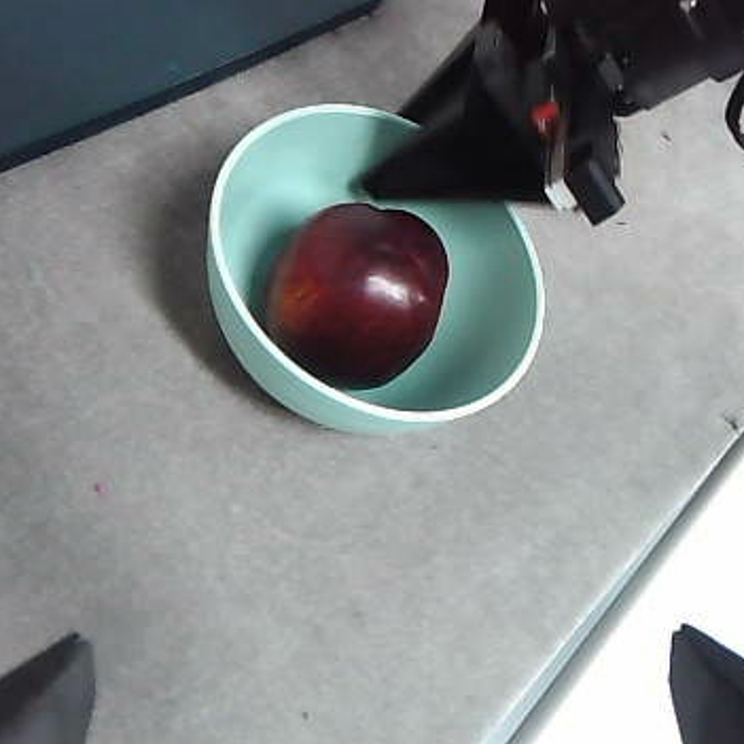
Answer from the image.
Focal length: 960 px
which direction should the robot hand go, and how much, to face the bowl at (299, 164) straight on
A rough figure will do. Answer: left 3 centimeters, up 4 centimeters
By how much should the gripper move forward to bring its tips level with the red apple at (361, 276)? A rough figure will do. Answer: about 20 centimeters
Measured only along the gripper's pointing direction, how far away from the fingertips is the bowl at (299, 164)? A rough figure will do. Answer: about 25 centimeters
Is my end effector aligned on the red apple at (361, 276) inside 2.2 centimeters? Answer: yes
